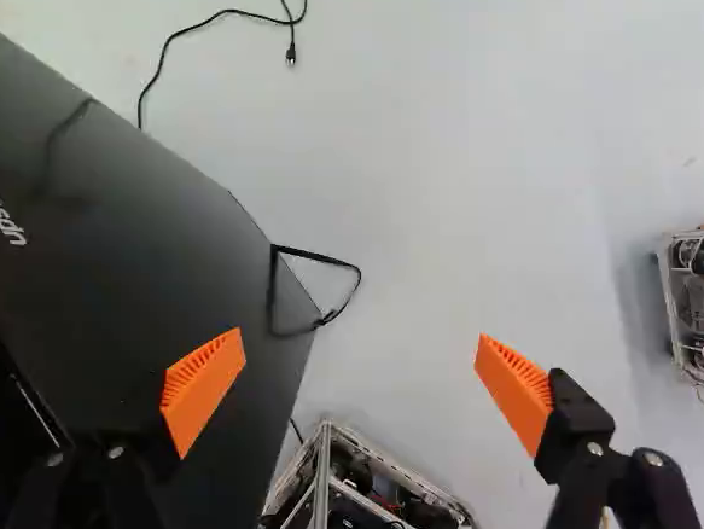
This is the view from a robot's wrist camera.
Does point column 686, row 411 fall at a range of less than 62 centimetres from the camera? no
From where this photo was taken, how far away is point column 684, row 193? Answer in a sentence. In this image, the depth of point column 684, row 193 is roughly 97.0 centimetres.
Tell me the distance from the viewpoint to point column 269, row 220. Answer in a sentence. In camera coordinates, point column 269, row 220 has a depth of 90.5 centimetres.
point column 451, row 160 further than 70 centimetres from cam yes
